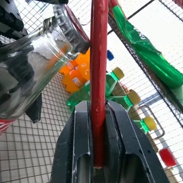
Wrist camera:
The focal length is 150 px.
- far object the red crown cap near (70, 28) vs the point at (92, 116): The red crown cap near (70, 28).
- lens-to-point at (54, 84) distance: 44.3 centimetres.
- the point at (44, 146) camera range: 27.4 centimetres.
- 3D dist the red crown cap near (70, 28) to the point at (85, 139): 6.8 centimetres.
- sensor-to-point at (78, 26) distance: 9.8 centimetres.
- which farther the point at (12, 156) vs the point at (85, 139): The point at (12, 156).
